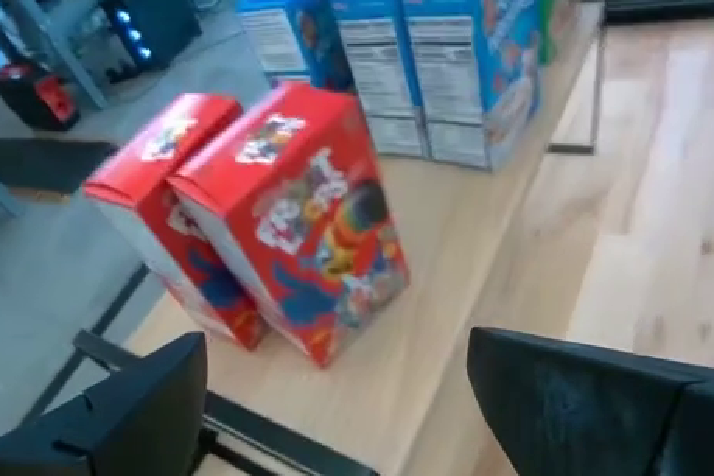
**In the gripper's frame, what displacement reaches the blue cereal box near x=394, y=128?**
Right 2.3 inches, up 1.1 inches and forward 9.6 inches.

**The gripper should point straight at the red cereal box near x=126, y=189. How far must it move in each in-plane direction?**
Left 3.1 inches and up 0.5 inches.

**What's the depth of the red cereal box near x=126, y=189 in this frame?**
8.4 inches.

